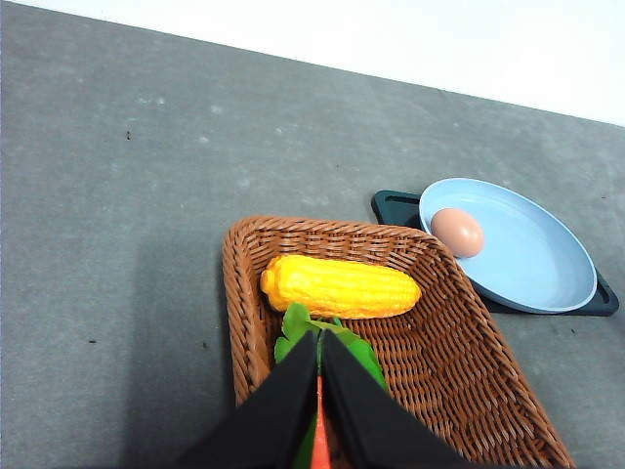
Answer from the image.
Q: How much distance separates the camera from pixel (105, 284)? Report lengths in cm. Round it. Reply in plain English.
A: About 34 cm.
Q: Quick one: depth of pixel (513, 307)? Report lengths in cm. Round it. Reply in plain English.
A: It's 43 cm away.
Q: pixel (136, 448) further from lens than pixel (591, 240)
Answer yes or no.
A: No.
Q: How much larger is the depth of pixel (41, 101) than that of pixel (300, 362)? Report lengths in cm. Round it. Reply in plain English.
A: Pixel (41, 101) is farther by 37 cm.
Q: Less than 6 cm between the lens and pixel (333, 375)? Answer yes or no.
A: No.
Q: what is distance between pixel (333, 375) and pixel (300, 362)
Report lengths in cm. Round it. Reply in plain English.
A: roughly 1 cm
